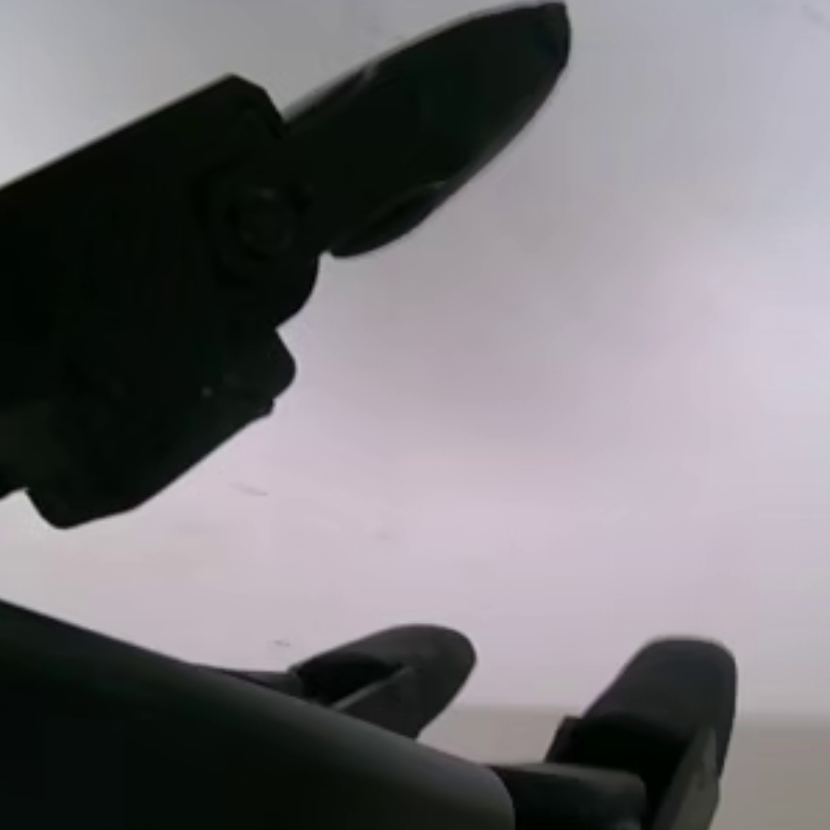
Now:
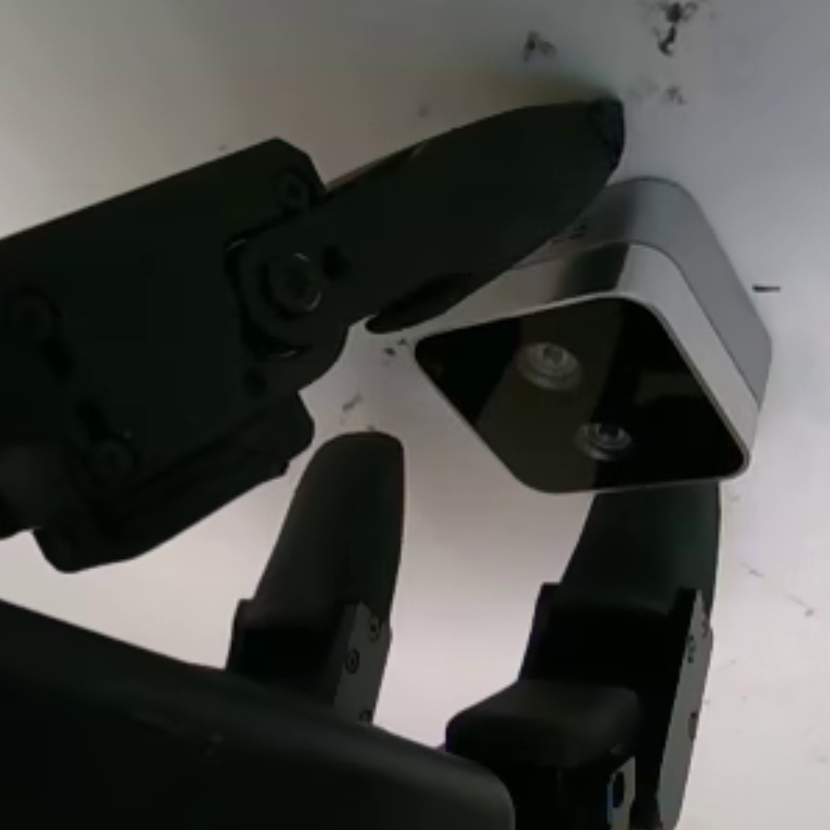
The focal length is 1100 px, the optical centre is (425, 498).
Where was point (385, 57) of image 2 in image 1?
out of view
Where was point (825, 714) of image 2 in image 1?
out of view
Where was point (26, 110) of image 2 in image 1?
out of view
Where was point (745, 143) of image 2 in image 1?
out of view
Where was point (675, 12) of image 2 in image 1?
out of view
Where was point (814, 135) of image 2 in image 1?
out of view
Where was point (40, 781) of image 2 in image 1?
on the gripper
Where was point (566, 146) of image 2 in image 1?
on the gripper
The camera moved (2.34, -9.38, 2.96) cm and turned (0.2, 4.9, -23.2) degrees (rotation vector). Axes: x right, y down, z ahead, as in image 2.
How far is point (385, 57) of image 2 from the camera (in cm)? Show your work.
In image 1: out of view, so can't triangulate
Depth by eye ≈ 14.9 cm
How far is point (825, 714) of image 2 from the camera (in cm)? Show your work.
In image 1: out of view, so can't triangulate
Depth by eye ≈ 26.8 cm
